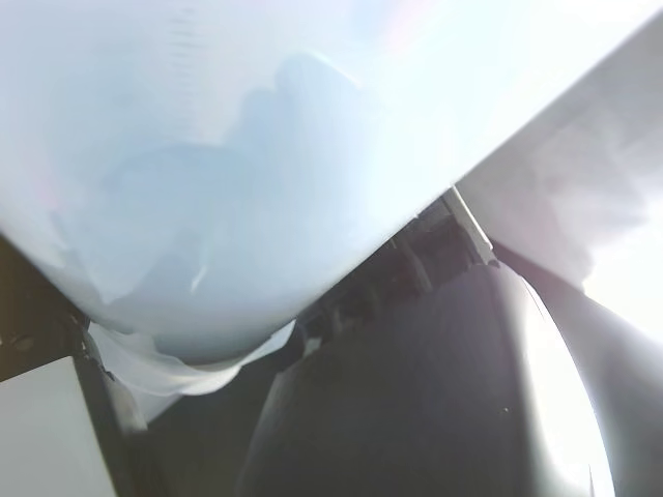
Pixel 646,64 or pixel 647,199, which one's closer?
Pixel 646,64, by the look of it.
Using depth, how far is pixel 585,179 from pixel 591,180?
Estimated: 0.5 cm.
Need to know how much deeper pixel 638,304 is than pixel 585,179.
6.5 cm.
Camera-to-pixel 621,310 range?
That's 44.6 cm.
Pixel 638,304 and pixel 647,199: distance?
That's roughly 15.9 cm.
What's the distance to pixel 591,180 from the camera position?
It's about 36.1 cm away.
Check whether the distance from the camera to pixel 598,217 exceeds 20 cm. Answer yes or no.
yes
